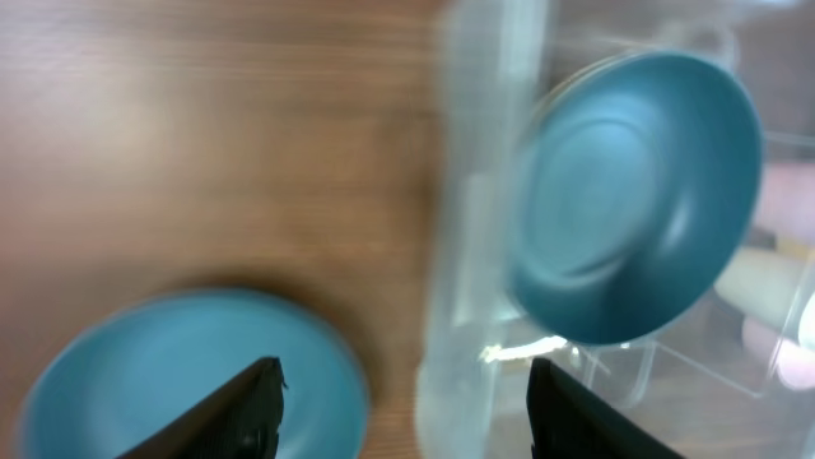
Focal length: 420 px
In a left-right mirrored copy of this photo, which side shows the container at column 703, row 381, left or right? -> left
Does the blue bowl at column 638, row 170 appear somewhere other than right of the photo's centre? -> no
Which side of the frame should the arm head for if it wants to avoid the blue bowl at column 638, row 170: left or right? -> left
After spinning the image half a turn, is the container at column 703, row 381 on the left-hand side? -> yes
